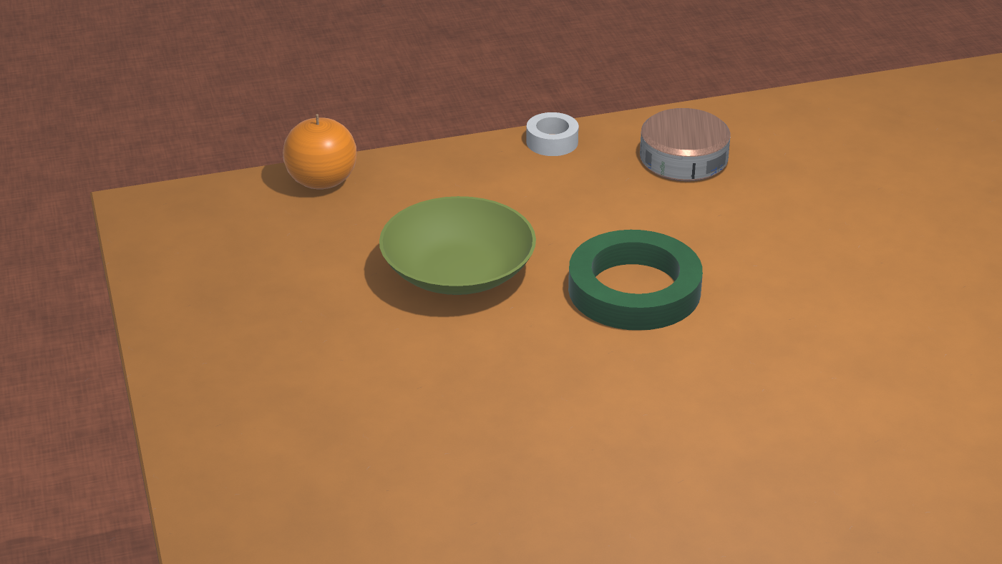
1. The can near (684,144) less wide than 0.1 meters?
yes
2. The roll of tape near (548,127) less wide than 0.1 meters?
yes
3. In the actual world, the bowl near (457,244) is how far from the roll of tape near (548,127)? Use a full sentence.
A string stretched from the bowl near (457,244) to the roll of tape near (548,127) would measure 0.21 meters.
